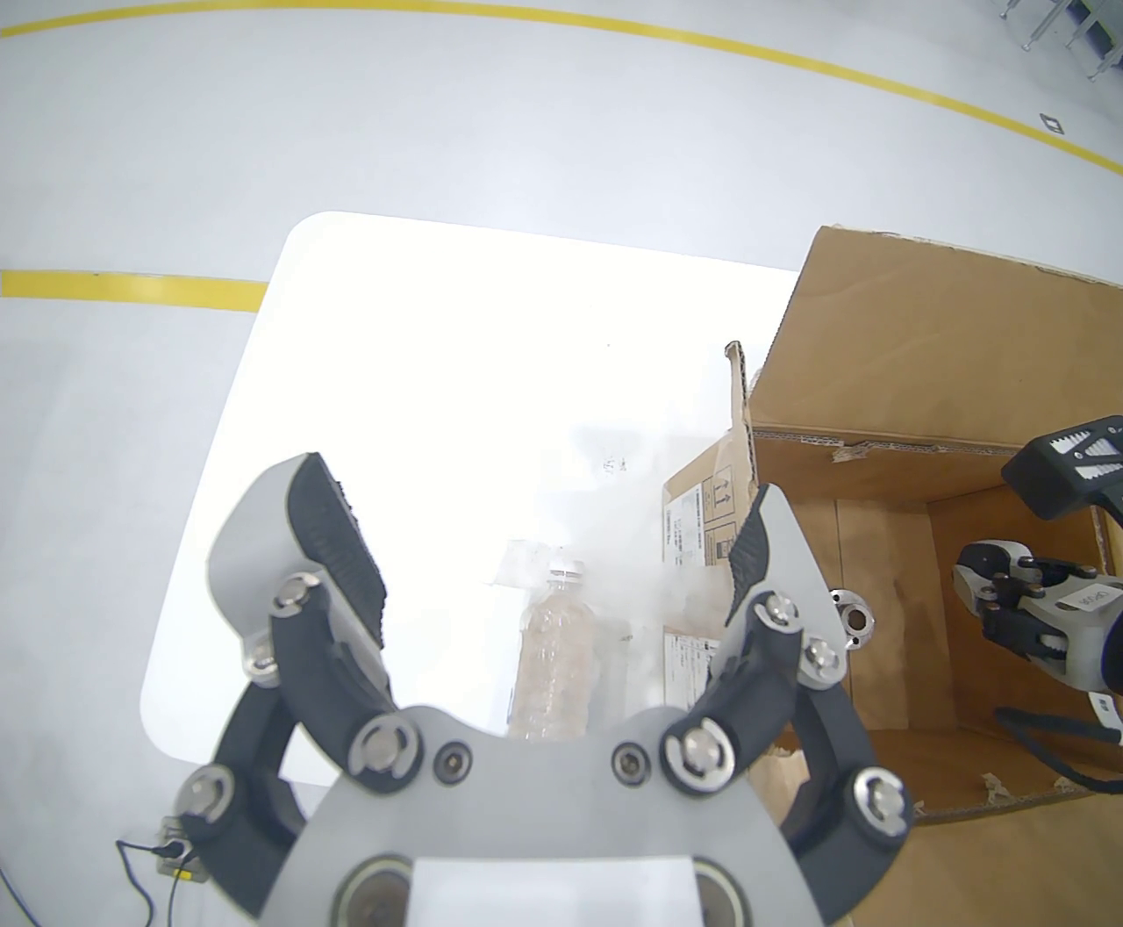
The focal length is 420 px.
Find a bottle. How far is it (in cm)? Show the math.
Pixel: (555, 680)
Opposite edges: (522, 646), (594, 656)
Size in pixels = sqrt((594 - 522)**2 + (656 - 646)**2) = 73 px
Physical size ~ 6.4 cm
Distance from the camera = focal length * physical size / size in pixels = 420 * 6.4 / 73 = 36.8 cm
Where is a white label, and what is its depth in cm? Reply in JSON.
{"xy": [688, 655], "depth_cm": 34.2}
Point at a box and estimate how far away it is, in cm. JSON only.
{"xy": [914, 362], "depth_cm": 24.4}
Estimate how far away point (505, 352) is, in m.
0.458
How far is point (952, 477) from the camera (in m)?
0.340
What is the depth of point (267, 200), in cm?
123.9
